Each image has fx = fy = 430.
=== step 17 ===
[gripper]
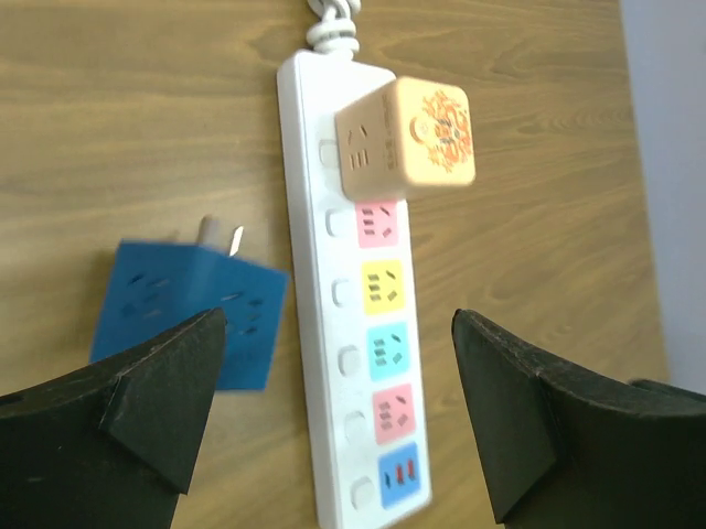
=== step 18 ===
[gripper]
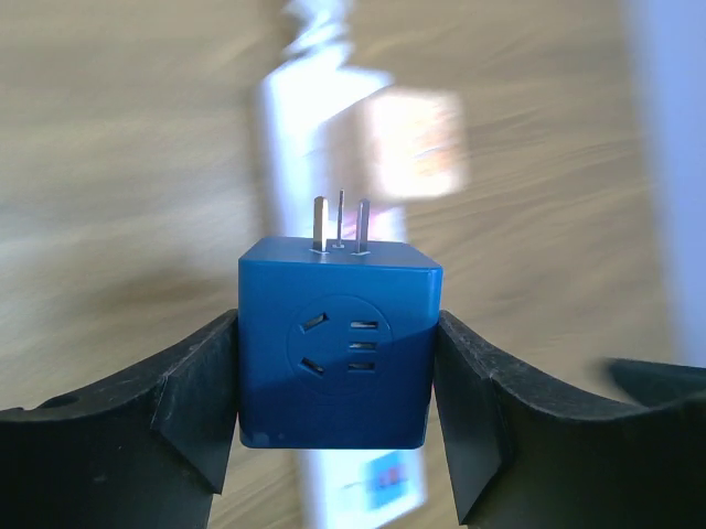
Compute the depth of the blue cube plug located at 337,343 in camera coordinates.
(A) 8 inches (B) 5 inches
(B)
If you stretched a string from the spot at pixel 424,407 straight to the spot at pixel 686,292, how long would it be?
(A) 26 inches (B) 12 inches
(A)
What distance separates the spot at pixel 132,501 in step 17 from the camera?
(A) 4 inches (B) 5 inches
(A)
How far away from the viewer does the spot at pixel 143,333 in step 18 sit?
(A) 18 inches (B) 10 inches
(B)
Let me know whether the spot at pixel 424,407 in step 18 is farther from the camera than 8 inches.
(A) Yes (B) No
(B)
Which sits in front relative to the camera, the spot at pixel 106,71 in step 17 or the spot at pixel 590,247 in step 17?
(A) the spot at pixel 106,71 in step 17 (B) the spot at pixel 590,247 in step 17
(A)
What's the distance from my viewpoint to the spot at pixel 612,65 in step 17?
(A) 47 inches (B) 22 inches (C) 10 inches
(B)
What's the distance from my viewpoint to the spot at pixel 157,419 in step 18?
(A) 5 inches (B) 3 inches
(B)
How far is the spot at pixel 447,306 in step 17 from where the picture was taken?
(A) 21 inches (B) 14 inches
(B)
